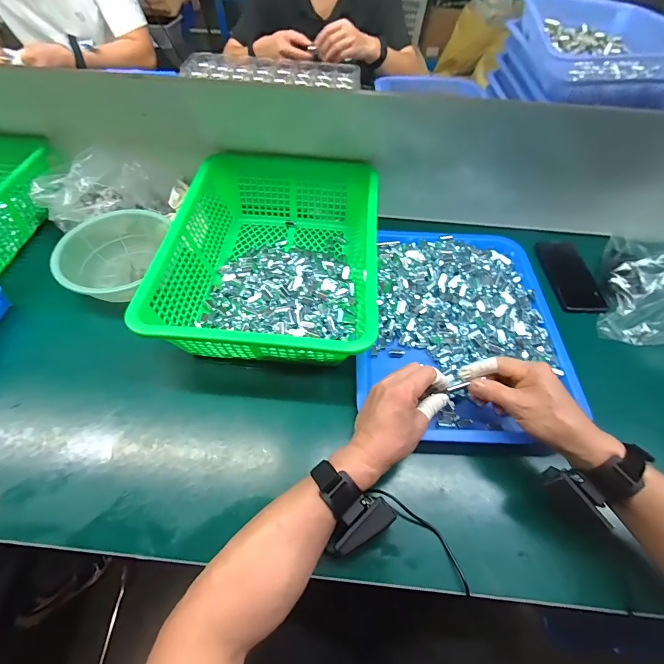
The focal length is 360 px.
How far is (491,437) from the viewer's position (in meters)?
0.44

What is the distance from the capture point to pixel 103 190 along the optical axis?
0.65 m

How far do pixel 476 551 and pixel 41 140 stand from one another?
954 mm

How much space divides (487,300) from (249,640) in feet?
1.69

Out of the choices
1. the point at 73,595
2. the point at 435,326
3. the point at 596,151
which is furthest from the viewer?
the point at 73,595

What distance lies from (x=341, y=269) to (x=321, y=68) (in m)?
0.46

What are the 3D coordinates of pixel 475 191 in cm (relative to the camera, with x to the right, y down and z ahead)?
(27.4, -26.9, 68.5)

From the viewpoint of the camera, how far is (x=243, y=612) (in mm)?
310

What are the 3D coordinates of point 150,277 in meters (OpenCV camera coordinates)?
(-0.235, -0.071, 0.466)

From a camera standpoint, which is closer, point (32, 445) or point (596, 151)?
point (32, 445)

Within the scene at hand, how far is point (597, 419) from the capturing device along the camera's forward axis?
81.8 centimetres

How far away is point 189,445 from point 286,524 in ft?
0.61

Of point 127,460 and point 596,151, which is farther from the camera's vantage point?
point 596,151

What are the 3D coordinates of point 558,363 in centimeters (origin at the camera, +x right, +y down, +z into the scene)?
(31.7, 4.5, 50.1)

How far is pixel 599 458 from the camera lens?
14.10 inches

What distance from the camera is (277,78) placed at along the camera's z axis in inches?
28.96

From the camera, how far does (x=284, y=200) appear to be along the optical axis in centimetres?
68.2

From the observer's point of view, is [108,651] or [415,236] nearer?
[415,236]

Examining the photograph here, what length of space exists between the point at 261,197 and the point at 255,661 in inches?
27.24

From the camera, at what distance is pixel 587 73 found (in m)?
0.68

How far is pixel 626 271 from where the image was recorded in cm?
59.8

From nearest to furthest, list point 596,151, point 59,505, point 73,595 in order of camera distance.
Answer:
point 59,505, point 596,151, point 73,595

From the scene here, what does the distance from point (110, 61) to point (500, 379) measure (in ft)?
4.35
